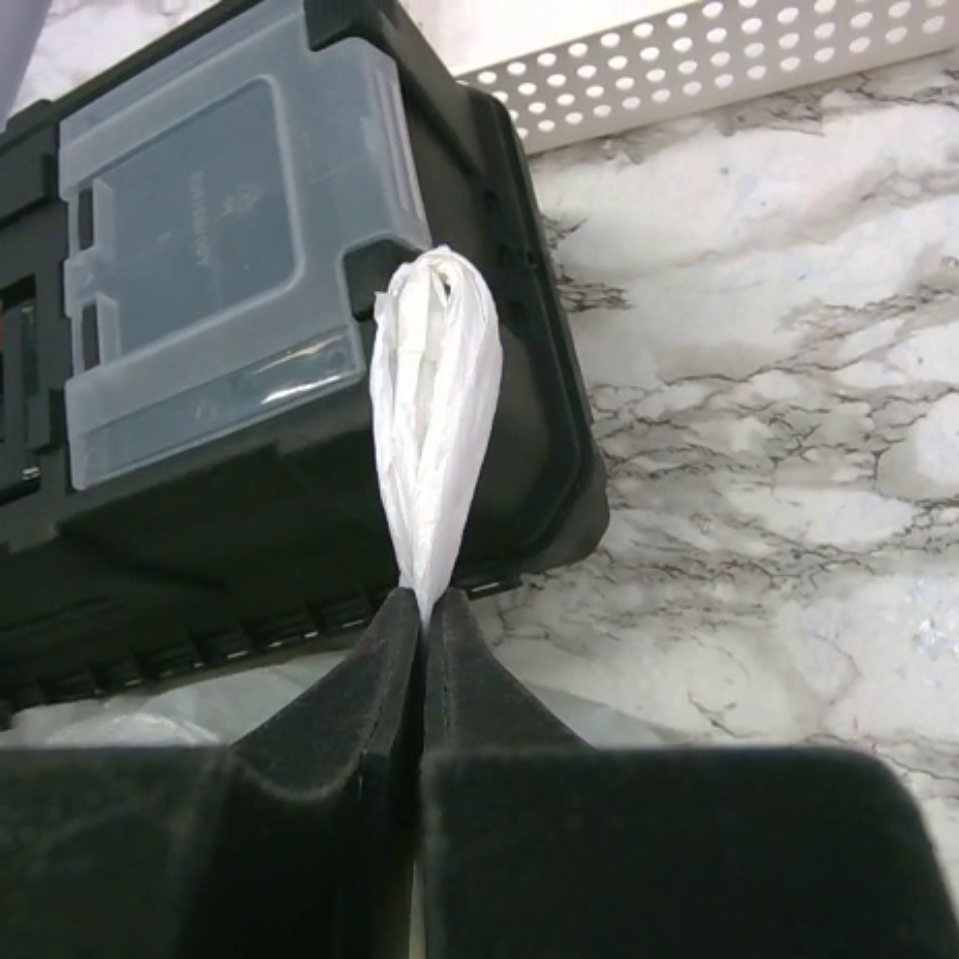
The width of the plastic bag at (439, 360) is 20 mm.
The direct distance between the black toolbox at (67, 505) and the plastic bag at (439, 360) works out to 157 mm.
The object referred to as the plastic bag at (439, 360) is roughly 63 mm long.
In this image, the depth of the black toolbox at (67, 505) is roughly 243 mm.
